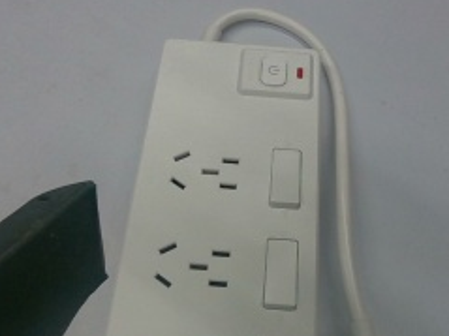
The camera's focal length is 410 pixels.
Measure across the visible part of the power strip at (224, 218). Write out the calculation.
Physical size ~ 8.5 cm
Opposite edges: (131, 217), (318, 221)
Size in the image = sqrt((318 - 131)**2 + (221 - 217)**2) = 187 px
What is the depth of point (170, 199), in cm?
18.8
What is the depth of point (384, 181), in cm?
22.3
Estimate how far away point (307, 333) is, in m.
0.167
